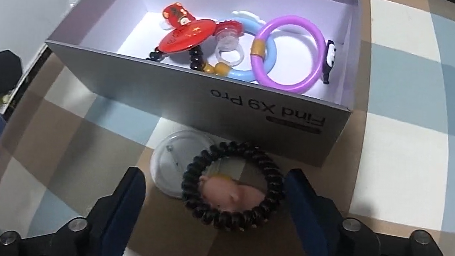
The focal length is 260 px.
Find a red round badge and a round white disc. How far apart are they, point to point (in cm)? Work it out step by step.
Red round badge: at (186, 35), depth ~ 16.6 cm
Round white disc: at (167, 162), depth ~ 15.0 cm
Offset in the image plane ~ 8.0 cm
Depth offset = 16.6 - 15.0 = 1.6 cm
Distance = sqrt(offset in the image plane**2 + depth offset**2) = sqrt(8.0**2 + 1.6**2) = 8.2 cm
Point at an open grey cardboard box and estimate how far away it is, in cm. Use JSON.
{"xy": [272, 107], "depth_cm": 9.8}
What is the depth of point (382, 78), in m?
0.149
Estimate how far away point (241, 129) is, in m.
0.130
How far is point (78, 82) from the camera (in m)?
0.204
